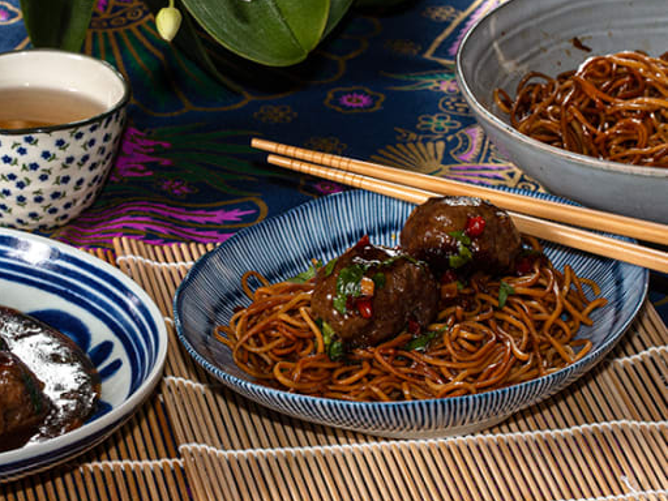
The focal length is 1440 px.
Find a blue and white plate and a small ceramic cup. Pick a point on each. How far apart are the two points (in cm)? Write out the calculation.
Blue and white plate: at (334, 238), depth ≈ 70.2 cm
Small ceramic cup: at (37, 151), depth ≈ 69.2 cm
Gap in the image plane ≈ 14.9 cm
Depth gap = 70.2 - 69.2 = 1.0 cm
Straight-line distance = sqrt(gap in the image plane^2 + depth gap^2) = sqrt(14.9^2 + 1.0^2) = 14.9 cm
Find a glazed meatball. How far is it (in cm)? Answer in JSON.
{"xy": [375, 294], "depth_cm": 60.4}
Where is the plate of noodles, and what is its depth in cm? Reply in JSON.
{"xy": [424, 335], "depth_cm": 63.6}
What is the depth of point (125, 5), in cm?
95.3
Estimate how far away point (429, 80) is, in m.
0.876
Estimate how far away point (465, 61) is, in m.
0.745
